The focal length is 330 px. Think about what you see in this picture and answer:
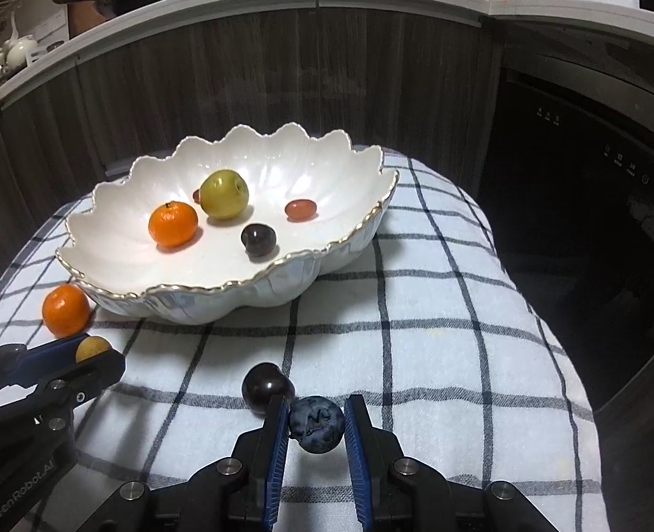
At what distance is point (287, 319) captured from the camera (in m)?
0.21

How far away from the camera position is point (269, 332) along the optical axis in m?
0.21

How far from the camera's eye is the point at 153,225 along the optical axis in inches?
10.21

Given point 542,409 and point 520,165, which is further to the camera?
point 520,165

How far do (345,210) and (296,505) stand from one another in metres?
0.23

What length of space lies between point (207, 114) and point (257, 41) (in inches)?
8.20

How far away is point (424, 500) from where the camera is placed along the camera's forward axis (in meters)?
0.05

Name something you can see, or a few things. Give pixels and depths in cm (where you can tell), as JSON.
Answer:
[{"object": "orange", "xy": [66, 310], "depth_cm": 19.0}, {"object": "dark cherry", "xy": [265, 386], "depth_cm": 15.0}, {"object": "black appliance", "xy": [602, 217]}, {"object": "white scalloped bowl", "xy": [343, 249], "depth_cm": 19.0}, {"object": "blueberry", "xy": [317, 425], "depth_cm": 9.6}]

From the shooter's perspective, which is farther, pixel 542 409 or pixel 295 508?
pixel 542 409

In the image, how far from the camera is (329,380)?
0.17 metres

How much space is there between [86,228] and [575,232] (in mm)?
644

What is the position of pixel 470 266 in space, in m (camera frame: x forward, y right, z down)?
(0.249, 0.117, -0.003)

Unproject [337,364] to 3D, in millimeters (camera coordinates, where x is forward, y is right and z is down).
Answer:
(183, 6, 57)

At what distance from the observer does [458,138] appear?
0.72m

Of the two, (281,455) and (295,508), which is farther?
(295,508)

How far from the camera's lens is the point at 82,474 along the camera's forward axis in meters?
0.12

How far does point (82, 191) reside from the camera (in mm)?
743

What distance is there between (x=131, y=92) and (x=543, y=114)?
0.87 m
